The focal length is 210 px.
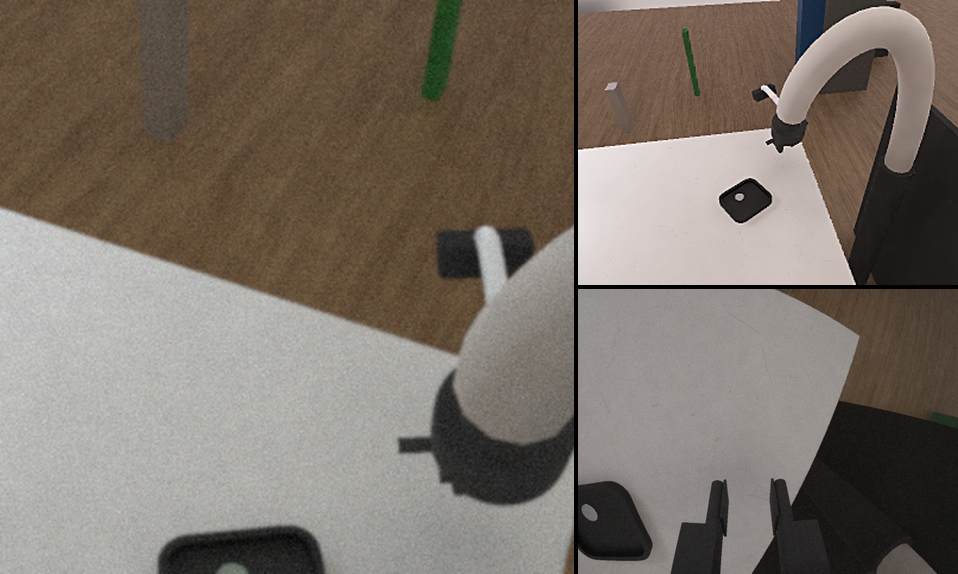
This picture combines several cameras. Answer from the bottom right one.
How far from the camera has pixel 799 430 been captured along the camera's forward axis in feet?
0.618

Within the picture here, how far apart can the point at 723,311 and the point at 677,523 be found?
0.659 ft

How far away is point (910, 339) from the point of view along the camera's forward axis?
0.990 meters

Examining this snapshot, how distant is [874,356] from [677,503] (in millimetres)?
1103

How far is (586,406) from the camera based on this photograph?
139 mm

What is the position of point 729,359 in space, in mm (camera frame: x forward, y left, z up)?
(161, 30, 58)

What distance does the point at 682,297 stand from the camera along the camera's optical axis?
140 mm

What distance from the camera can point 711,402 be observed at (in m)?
0.166

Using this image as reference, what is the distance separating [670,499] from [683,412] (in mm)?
83

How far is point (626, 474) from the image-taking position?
0.161 metres

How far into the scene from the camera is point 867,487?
50.3 cm

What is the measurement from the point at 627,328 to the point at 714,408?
104 millimetres

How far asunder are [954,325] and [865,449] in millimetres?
1589

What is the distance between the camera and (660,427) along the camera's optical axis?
0.160 m

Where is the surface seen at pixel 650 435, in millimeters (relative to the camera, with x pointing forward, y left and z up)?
(160, 99, -4)

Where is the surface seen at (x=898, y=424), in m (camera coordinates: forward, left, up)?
(0.472, -0.333, 0.019)

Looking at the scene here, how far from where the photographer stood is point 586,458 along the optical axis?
14.8 centimetres
